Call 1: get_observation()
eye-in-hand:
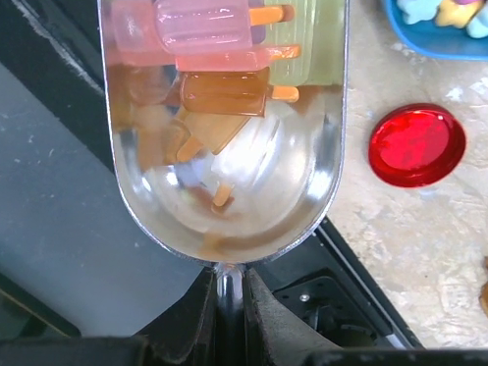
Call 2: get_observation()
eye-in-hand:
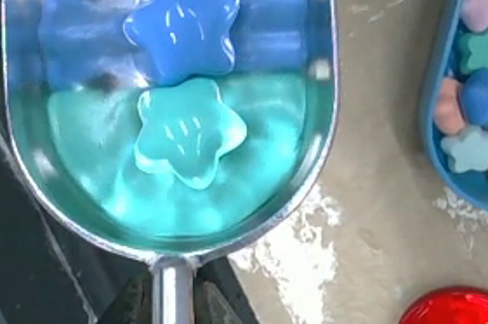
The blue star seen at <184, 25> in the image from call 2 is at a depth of 115 mm.
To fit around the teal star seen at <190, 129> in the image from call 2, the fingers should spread 18 mm.
